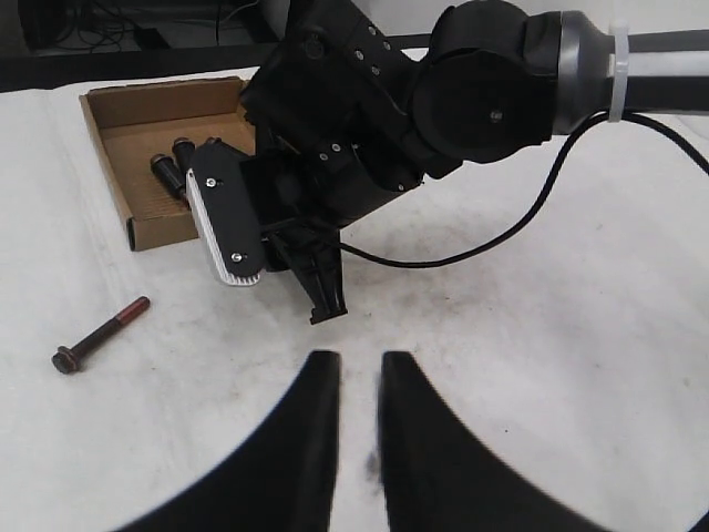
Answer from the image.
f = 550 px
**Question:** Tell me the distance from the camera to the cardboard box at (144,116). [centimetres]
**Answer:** Roughly 51.9cm

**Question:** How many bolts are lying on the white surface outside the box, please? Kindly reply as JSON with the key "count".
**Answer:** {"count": 1}

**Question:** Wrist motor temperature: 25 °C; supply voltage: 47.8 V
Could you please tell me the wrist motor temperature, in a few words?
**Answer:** 25 °C

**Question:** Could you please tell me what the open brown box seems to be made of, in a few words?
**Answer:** Cardboard

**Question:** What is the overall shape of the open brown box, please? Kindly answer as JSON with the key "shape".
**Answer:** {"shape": "rectangular"}

